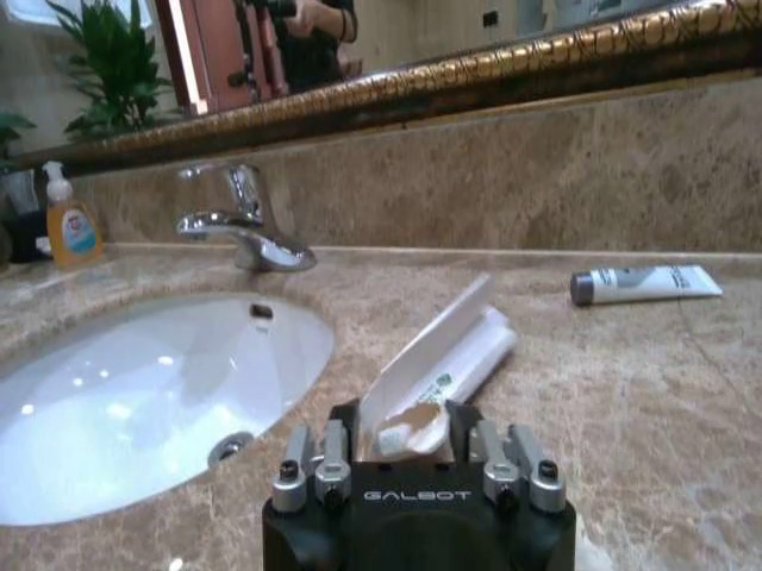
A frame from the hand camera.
Looking through the camera, the small grey-capped tube at x=644, y=284 is about 13.0 inches away.
Measured end to end, the small grey-capped tube at x=644, y=284 is approximately 4.6 inches.
